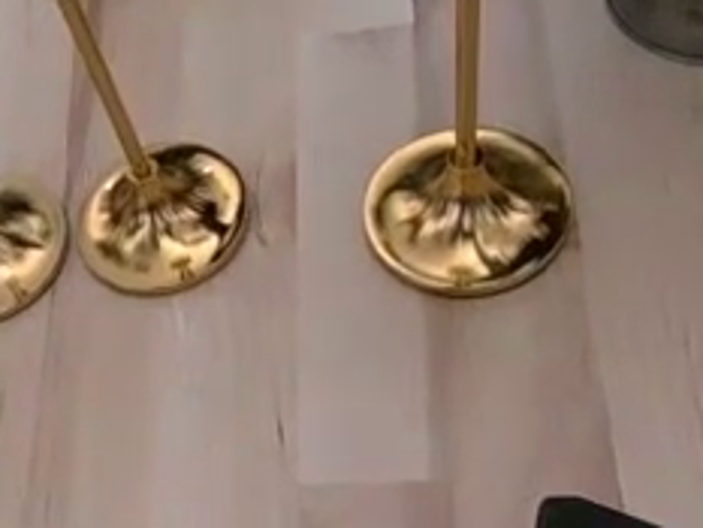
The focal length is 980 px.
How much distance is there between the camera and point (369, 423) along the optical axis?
0.317 m

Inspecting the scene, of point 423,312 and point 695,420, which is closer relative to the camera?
point 695,420

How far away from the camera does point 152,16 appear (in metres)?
0.430

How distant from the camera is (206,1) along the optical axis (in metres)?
0.432

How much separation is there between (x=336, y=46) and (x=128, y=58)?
8.8 centimetres

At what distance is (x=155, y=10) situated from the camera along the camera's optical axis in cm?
43.2

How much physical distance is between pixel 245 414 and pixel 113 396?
4.8cm

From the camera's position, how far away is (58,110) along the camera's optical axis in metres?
0.408

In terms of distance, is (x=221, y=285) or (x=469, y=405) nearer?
(x=469, y=405)

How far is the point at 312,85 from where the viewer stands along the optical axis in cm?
39.8

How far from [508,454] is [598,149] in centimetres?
11.7

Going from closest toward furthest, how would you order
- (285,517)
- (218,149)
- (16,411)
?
1. (285,517)
2. (16,411)
3. (218,149)

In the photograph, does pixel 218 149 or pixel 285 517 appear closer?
pixel 285 517

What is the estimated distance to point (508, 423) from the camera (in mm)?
313

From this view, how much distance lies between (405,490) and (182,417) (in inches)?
3.03

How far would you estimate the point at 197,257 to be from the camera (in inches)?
13.74

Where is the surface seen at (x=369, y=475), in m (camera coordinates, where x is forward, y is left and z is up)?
(0.307, -0.005, -0.066)

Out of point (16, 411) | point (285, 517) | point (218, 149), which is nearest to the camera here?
point (285, 517)

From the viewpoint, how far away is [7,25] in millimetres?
441

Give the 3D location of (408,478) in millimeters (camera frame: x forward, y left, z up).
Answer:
(306, -17, -66)

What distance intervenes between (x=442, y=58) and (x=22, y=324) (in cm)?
18.8

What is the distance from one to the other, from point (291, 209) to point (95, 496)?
0.416ft

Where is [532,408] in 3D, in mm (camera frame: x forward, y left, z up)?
(315, -53, -45)
